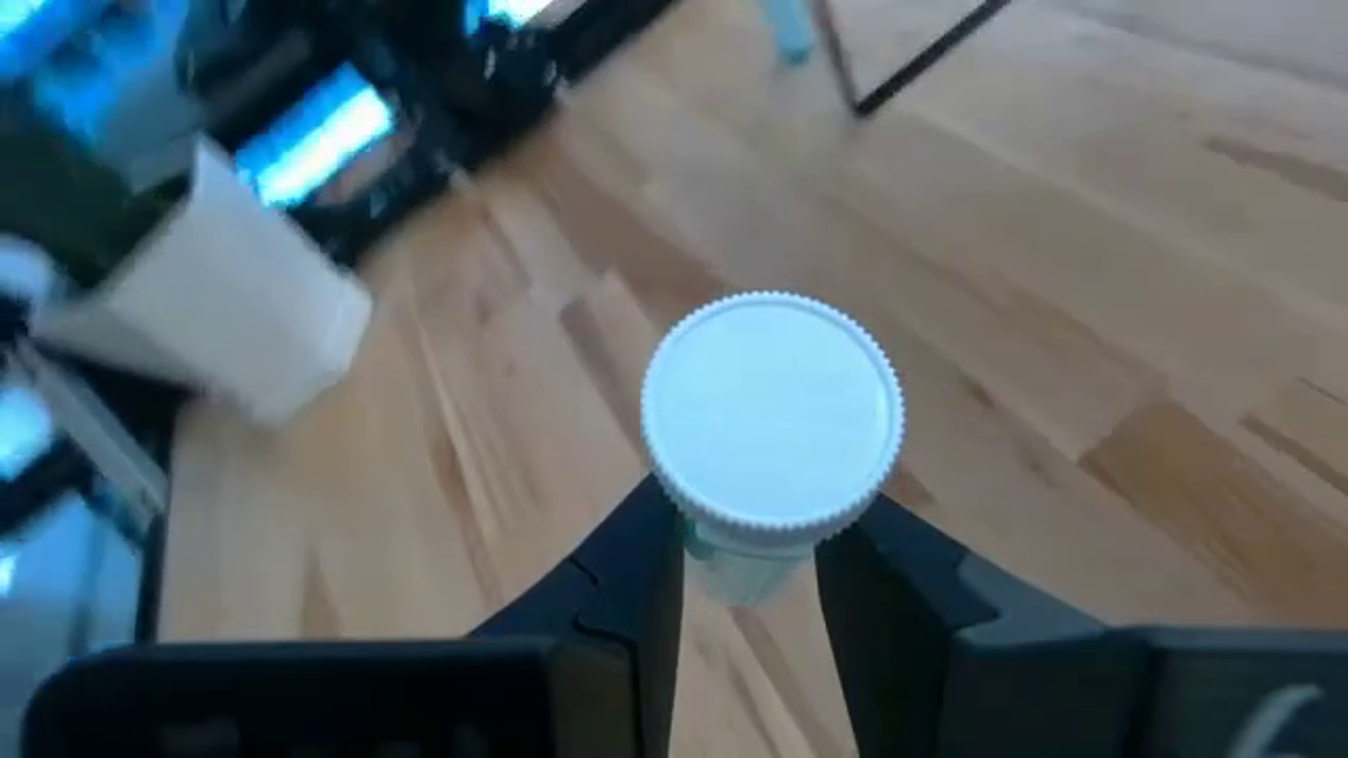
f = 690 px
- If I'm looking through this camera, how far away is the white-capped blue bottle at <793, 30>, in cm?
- Looks like 42 centimeters.
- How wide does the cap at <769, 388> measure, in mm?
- 25 millimeters
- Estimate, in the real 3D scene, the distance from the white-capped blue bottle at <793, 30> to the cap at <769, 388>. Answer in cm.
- Best guess: 42 centimeters.
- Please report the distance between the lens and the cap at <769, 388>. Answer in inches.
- 3 inches, roughly.
